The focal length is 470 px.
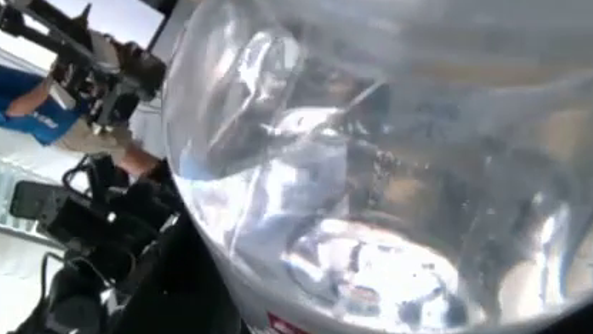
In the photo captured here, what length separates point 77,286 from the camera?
0.645 m

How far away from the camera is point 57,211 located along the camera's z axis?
61.3cm

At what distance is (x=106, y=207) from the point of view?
2.173 feet

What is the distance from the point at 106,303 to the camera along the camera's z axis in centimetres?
64.9

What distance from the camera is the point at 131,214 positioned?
0.669 metres

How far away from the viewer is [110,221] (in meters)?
0.658

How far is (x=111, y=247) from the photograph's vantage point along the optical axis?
64.6cm
